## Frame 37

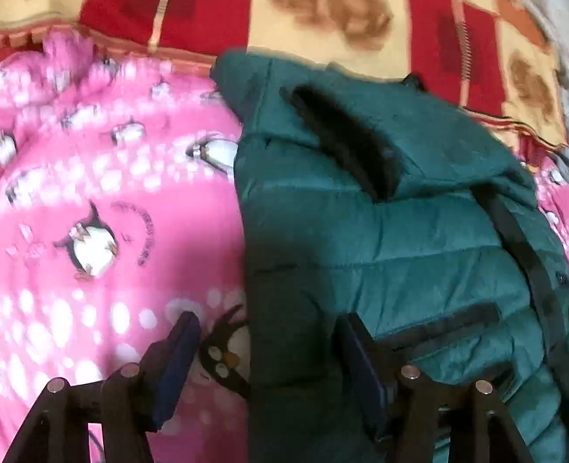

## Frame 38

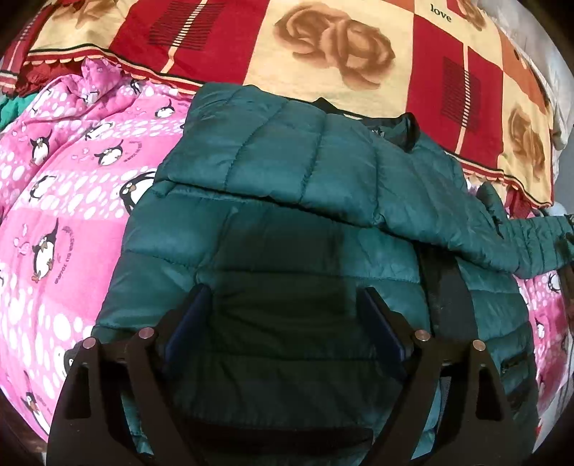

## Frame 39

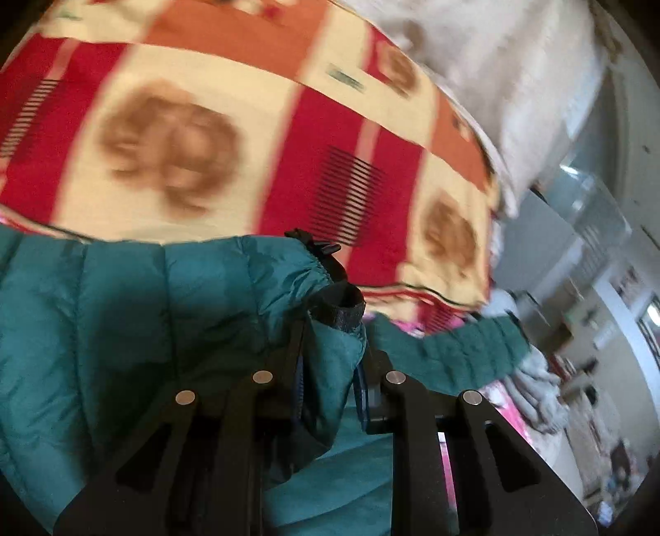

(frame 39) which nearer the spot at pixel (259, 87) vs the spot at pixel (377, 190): the spot at pixel (259, 87)
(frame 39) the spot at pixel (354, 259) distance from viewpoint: 39.4 cm
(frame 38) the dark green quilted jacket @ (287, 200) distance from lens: 12.9 cm
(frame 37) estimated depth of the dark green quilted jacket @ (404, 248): 13.0 cm
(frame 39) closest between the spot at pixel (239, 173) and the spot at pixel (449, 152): the spot at pixel (239, 173)
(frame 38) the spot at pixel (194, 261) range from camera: 9.9 cm
